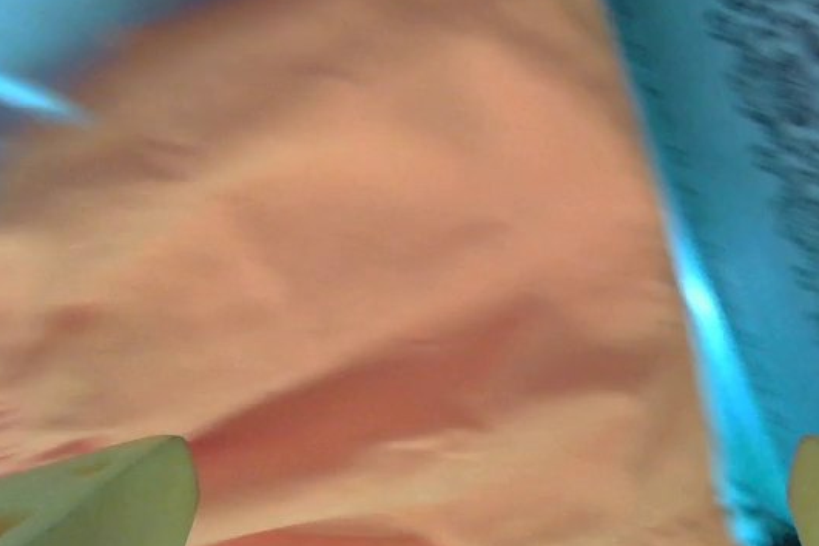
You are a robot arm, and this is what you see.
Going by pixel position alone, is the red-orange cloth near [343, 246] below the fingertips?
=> No.
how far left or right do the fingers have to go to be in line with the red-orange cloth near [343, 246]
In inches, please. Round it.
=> 2 inches left.
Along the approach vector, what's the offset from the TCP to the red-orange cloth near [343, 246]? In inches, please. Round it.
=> Approx. 4 inches.
